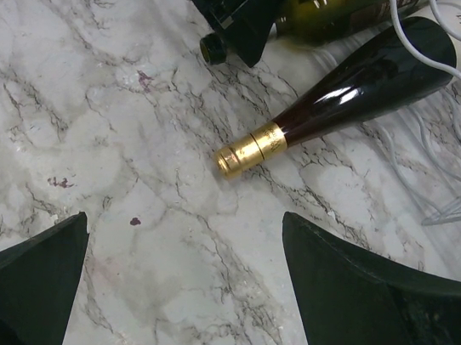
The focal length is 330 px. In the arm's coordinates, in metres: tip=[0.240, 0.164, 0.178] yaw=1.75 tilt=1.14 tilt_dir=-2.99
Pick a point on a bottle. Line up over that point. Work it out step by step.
Bottle: at (379, 78)
Spot straight below the gripper: (183, 248)
Gap right in the image ~ 0.171 m
Gap up in the image ~ 0.138 m
Image right, in the arm's axes = (cos(yaw), sin(yaw)) = (cos(1.75), sin(1.75)) = (-0.178, 0.984)
Image up, in the arm's axes = (-sin(yaw), cos(yaw)) = (-0.984, -0.178)
Move = gap right * image right + gap up * image up = 0.171 * (-0.178, 0.984) + 0.138 * (-0.984, -0.178) = (-0.166, 0.144) m
New position = tip + move = (0.240, 0.164) + (-0.166, 0.144) = (0.074, 0.308) m
Length of the move = sqrt((-0.166)**2 + 0.144**2) = 0.220 m
Lined up before the move (within 0.02 m)? 0.220 >= 0.02, so no
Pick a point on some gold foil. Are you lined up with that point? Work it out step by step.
Gold foil: at (264, 142)
Spot straight below the gripper: (183, 248)
Gap right in the image ~ 0.072 m
Gap up in the image ~ 0.088 m
Image right, in the arm's axes = (cos(yaw), sin(yaw)) = (cos(1.75), sin(1.75)) = (-0.178, 0.984)
Image up, in the arm's axes = (-sin(yaw), cos(yaw)) = (-0.984, -0.178)
Move = gap right * image right + gap up * image up = 0.072 * (-0.178, 0.984) + 0.088 * (-0.984, -0.178) = (-0.099, 0.055) m
New position = tip + move = (0.240, 0.164) + (-0.099, 0.055) = (0.141, 0.219) m
Length of the move = sqrt((-0.099)**2 + 0.055**2) = 0.113 m
Lined up (within 0.02 m)? 0.113 >= 0.02, so no
